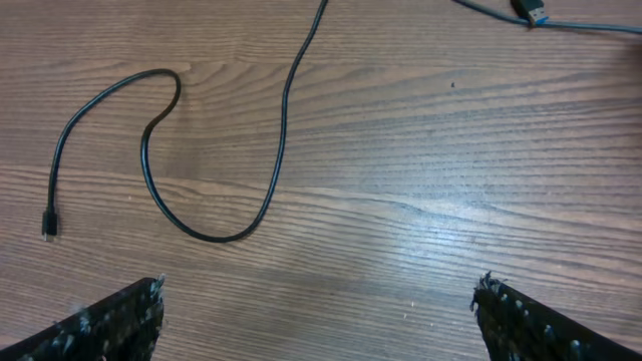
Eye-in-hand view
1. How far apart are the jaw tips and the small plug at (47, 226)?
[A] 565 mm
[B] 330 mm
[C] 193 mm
[B] 330 mm
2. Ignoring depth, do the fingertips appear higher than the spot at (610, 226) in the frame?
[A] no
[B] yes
[A] no
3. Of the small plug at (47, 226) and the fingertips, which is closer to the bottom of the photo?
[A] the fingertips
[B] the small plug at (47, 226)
[A] the fingertips
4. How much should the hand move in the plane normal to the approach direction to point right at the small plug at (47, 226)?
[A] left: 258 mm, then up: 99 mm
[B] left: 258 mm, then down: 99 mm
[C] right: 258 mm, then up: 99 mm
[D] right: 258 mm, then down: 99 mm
[B] left: 258 mm, then down: 99 mm
